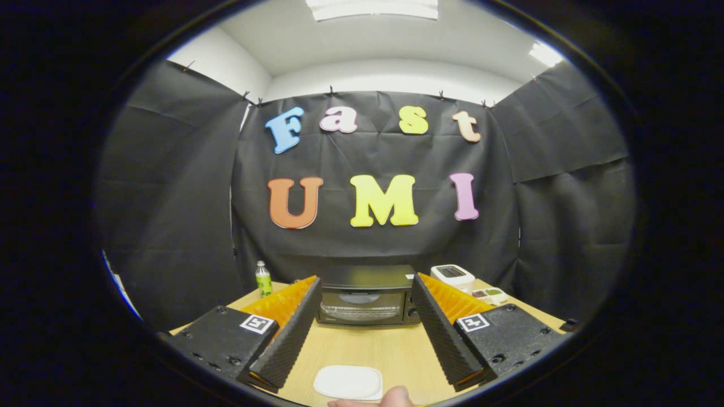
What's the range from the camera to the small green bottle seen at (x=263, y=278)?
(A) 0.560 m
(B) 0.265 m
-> A
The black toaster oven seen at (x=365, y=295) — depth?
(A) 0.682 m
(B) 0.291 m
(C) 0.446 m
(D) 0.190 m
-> C
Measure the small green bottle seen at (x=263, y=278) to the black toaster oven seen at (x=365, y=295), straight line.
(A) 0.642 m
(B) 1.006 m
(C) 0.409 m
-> C
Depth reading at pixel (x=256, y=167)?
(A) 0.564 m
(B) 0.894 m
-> B
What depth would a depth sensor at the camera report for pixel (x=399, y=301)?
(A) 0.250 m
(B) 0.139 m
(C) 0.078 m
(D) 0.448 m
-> D
